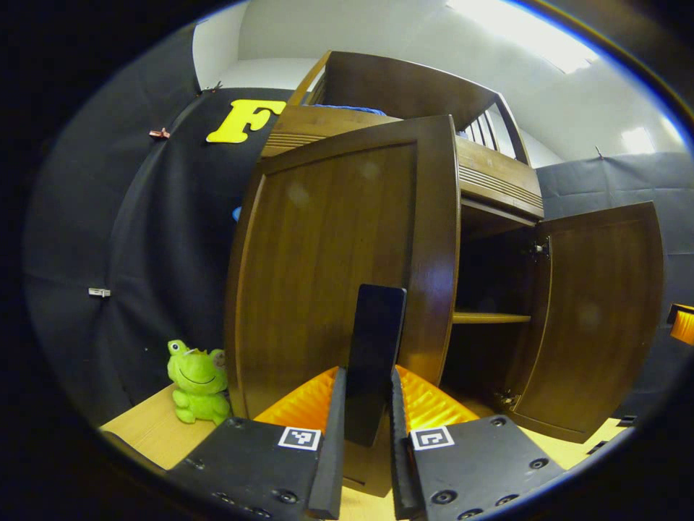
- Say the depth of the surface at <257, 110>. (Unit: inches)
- 30.6 in
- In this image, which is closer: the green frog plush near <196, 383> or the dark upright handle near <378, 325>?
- The dark upright handle
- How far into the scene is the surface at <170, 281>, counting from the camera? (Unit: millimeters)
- 653 mm
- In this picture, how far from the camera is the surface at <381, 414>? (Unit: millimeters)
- 113 mm
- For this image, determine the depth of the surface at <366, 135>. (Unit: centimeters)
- 19.9 cm
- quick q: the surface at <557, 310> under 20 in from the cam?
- Yes
